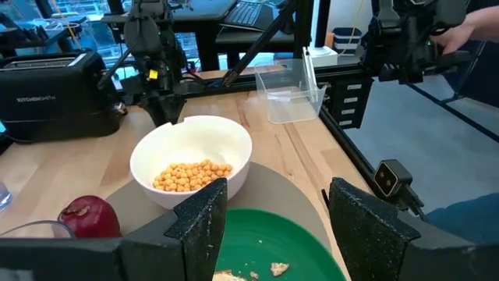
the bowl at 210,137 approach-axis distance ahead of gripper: 34.0 centimetres.
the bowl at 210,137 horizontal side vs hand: Left.
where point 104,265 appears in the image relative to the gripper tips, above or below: Below.
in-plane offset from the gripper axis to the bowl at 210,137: Left by 8.6 centimetres / down by 9.3 centimetres.
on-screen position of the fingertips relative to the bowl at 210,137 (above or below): Below.
